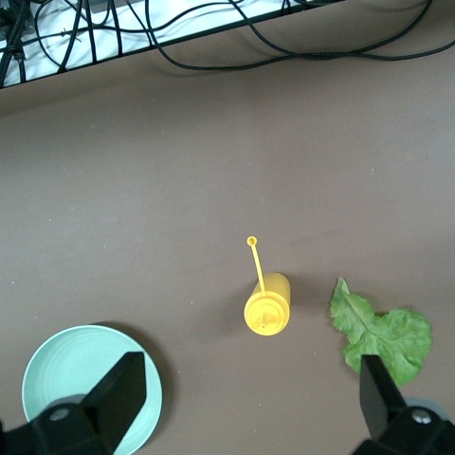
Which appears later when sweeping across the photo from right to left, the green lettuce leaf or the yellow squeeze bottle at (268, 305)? the yellow squeeze bottle
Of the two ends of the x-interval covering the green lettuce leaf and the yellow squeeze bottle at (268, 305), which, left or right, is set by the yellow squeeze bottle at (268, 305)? left
